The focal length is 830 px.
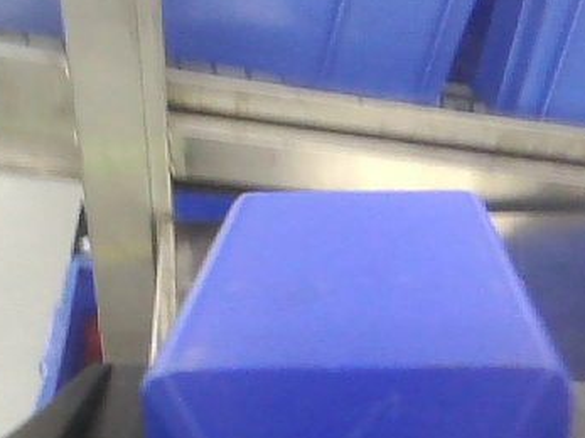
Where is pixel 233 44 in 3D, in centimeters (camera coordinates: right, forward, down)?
(-5.0, 71.1, -14.6)

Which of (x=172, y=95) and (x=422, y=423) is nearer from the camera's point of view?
(x=422, y=423)

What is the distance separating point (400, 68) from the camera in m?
0.753

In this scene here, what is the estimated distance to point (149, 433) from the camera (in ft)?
0.266

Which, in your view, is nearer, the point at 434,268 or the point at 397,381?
the point at 397,381

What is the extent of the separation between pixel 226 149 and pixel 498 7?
0.308 meters

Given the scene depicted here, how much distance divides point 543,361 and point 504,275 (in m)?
0.021

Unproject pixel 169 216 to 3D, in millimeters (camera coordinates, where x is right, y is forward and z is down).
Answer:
(-95, 647, -2)

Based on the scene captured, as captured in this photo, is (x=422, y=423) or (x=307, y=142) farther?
(x=307, y=142)

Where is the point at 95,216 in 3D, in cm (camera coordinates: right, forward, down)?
(-14.7, 63.2, -0.2)

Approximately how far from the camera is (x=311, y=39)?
722 mm

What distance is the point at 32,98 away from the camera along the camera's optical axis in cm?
63.5

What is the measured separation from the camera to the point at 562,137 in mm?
719

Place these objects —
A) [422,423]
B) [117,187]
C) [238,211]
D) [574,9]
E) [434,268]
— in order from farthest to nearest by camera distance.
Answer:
[574,9]
[117,187]
[238,211]
[434,268]
[422,423]

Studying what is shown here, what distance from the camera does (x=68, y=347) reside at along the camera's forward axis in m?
0.871

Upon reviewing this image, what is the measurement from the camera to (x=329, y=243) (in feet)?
0.357

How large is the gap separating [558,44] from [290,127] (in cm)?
24.1

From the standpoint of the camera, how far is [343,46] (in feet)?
2.398

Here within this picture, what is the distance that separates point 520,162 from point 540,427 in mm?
666

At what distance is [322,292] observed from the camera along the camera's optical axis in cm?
9.3

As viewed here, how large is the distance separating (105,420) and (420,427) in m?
0.042

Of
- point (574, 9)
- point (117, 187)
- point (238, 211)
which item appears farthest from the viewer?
point (574, 9)

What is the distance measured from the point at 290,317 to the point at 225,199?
0.586m
